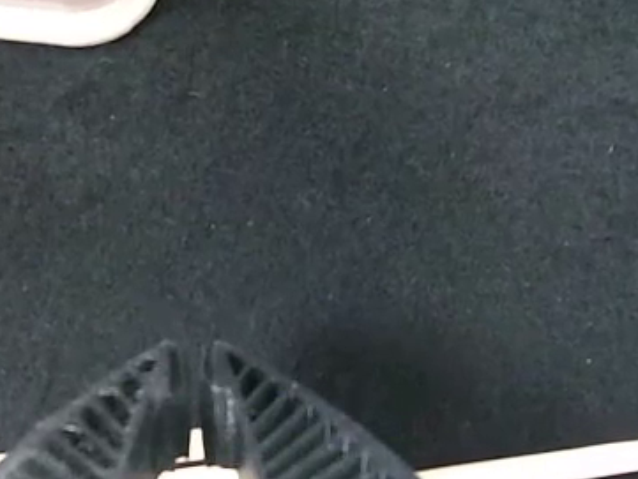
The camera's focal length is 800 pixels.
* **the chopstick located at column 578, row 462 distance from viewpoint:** 0.158 m.
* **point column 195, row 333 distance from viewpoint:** 0.157 m.
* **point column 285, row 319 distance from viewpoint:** 0.159 m.
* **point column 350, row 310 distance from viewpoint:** 0.161 m.
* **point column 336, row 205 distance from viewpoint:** 0.167 m.
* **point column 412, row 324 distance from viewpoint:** 0.161 m.
